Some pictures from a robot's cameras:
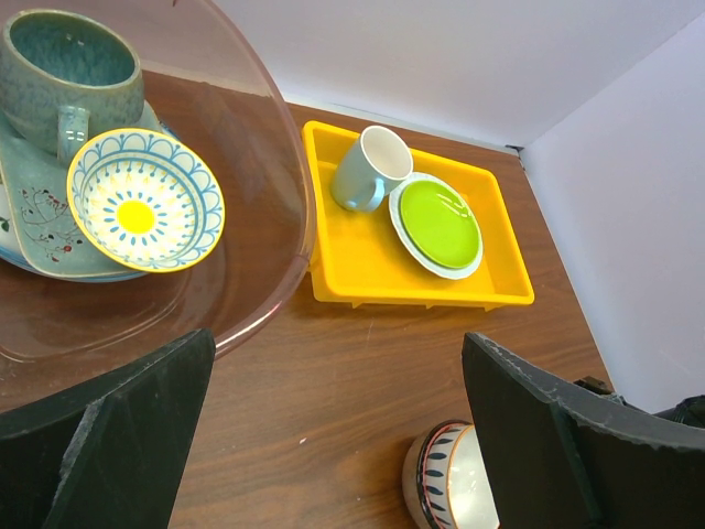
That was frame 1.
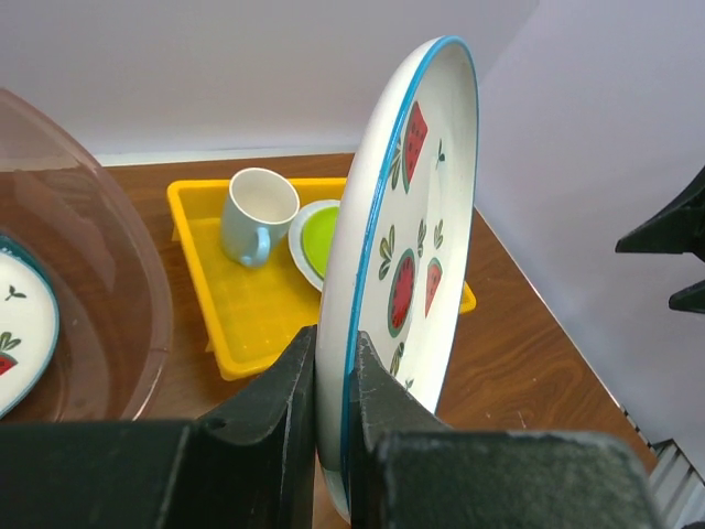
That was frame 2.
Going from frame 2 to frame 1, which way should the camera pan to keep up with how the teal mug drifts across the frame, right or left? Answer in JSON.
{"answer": "right"}

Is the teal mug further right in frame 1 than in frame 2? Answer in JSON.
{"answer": "yes"}

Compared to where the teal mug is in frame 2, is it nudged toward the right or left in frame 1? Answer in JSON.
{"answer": "right"}

